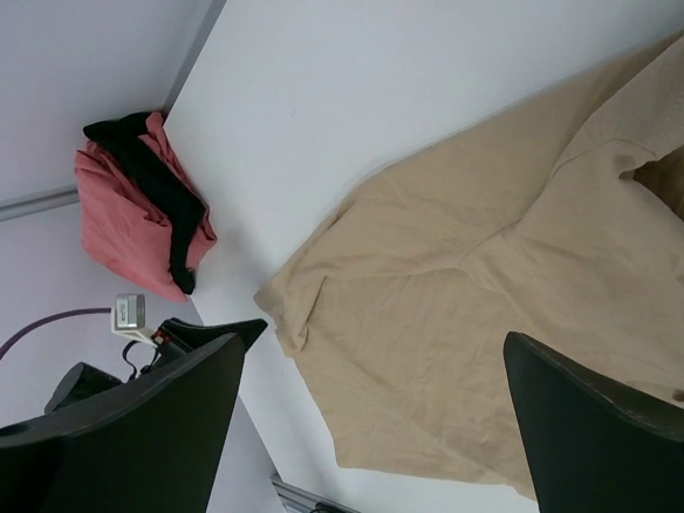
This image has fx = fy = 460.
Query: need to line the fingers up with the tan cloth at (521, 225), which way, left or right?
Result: right
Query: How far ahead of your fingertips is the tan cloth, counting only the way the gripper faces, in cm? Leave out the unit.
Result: 15.6
